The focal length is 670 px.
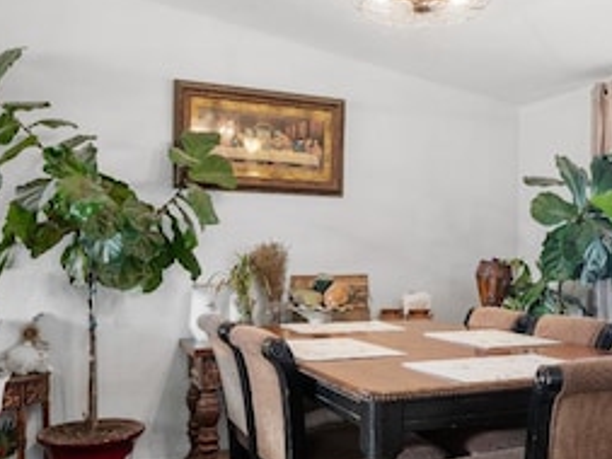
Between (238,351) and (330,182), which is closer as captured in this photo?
(238,351)

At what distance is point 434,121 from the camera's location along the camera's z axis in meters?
4.31

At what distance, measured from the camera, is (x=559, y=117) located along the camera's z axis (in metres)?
4.08

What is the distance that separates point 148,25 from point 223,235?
1.17 m

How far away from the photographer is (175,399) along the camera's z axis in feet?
12.4

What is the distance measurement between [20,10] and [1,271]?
1299 mm

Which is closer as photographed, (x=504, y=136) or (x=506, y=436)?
(x=506, y=436)

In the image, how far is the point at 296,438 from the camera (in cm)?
176

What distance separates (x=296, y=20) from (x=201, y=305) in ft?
5.23

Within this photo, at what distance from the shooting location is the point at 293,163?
400 centimetres

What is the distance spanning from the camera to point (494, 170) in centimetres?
442

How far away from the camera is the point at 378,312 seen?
4080 millimetres

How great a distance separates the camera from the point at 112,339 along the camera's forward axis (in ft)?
12.2

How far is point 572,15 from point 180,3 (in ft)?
6.74

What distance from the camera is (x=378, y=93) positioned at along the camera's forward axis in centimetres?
422

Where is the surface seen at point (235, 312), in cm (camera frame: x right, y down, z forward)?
(-33, 44, 357)

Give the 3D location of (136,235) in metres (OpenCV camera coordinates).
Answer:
(-0.72, 0.04, 3.22)

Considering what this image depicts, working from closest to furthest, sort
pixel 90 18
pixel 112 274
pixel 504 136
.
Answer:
pixel 112 274 → pixel 90 18 → pixel 504 136

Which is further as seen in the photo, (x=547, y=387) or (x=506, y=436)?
(x=506, y=436)

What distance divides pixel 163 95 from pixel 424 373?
2622 mm

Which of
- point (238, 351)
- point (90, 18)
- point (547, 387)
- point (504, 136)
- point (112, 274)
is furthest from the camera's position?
point (504, 136)

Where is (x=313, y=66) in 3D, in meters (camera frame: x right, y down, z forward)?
(0.08, -0.96, 4.11)

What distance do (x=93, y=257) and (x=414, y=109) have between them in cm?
213
